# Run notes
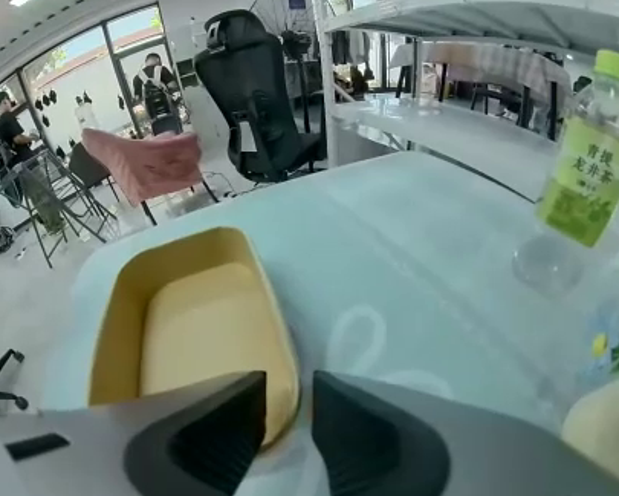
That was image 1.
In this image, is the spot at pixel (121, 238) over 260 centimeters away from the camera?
no
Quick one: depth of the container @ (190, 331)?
The container @ (190, 331) sits about 15.1 centimeters away.
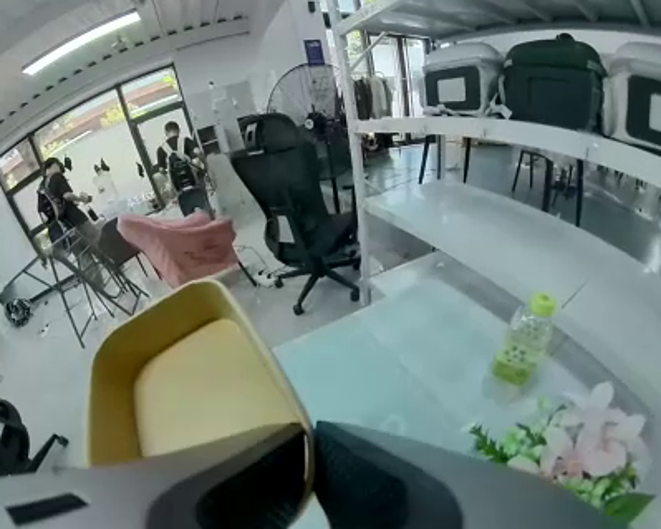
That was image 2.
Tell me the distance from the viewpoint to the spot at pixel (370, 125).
Looks like 97.6 centimeters.
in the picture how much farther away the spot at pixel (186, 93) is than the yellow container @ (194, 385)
The spot at pixel (186, 93) is farther by 289.6 centimeters.
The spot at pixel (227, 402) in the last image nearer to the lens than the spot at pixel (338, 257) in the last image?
yes
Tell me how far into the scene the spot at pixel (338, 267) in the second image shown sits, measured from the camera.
188.7 centimeters, roughly.
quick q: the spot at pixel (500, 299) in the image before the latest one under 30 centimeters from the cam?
yes
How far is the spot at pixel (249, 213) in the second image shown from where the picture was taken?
I'd say 361.9 centimeters.
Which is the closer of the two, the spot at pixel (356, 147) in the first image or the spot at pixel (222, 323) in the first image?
The spot at pixel (222, 323) in the first image is the nearer one.
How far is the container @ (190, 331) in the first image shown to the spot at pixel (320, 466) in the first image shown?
They're about 12.5 centimeters apart.
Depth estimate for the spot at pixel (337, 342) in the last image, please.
I'd estimate 50.5 centimeters.
